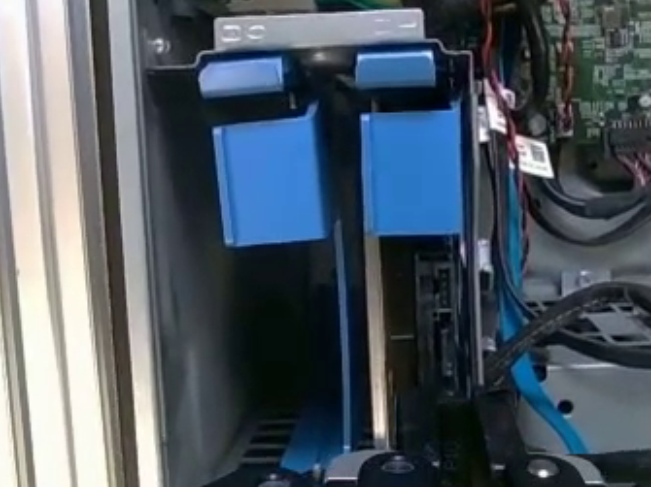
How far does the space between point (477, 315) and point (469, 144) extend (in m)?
0.039

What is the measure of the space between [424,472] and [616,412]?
0.137 metres

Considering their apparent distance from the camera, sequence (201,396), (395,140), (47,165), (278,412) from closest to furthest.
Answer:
(395,140)
(201,396)
(278,412)
(47,165)

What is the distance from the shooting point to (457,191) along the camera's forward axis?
16.1cm

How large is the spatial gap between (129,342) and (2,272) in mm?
195

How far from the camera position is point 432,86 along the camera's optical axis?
160 mm

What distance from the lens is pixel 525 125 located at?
0.825 ft

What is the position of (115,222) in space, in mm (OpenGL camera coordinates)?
(-42, 5, -160)

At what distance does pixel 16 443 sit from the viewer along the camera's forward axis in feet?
1.123

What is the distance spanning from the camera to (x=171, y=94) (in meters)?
0.170

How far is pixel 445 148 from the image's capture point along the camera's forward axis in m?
0.160

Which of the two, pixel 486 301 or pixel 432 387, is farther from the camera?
pixel 486 301

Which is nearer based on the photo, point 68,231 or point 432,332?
point 432,332

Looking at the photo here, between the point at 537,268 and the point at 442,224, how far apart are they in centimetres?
15.8

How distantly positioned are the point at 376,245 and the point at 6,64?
0.724 ft

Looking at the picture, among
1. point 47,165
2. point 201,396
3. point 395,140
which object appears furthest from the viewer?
point 47,165

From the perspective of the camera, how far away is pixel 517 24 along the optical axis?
23.7 centimetres

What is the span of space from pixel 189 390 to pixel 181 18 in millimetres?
91

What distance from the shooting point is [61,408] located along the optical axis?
1.111ft

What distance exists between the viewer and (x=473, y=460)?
134 millimetres

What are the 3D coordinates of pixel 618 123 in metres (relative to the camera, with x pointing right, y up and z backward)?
(0.112, 0.046, -0.282)

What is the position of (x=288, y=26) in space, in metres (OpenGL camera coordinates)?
(-0.008, 0.046, -0.160)

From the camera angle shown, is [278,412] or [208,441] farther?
[278,412]
